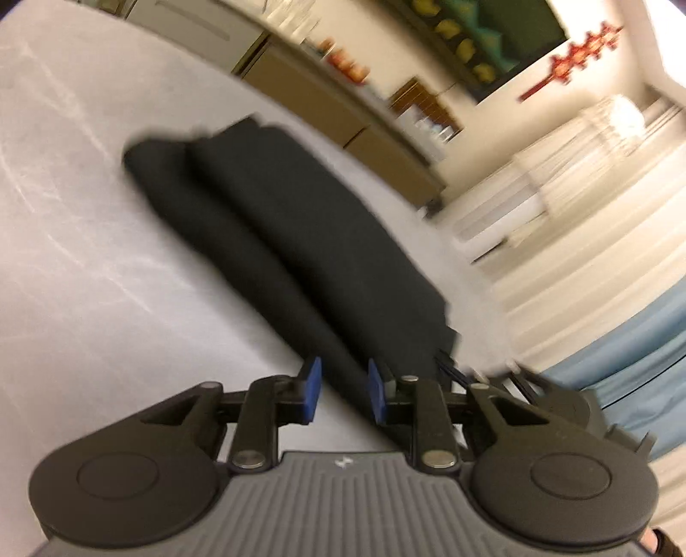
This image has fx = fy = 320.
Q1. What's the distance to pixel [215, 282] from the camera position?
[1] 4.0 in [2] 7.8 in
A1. [2] 7.8 in

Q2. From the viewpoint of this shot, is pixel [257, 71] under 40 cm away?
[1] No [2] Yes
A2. [1] No

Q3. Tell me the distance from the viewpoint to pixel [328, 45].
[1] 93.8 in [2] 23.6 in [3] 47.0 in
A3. [3] 47.0 in

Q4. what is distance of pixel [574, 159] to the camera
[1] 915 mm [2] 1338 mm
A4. [2] 1338 mm

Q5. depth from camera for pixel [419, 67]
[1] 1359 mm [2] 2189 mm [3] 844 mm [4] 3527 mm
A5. [1] 1359 mm

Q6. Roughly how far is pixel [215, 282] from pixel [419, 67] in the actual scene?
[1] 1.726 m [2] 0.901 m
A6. [1] 1.726 m

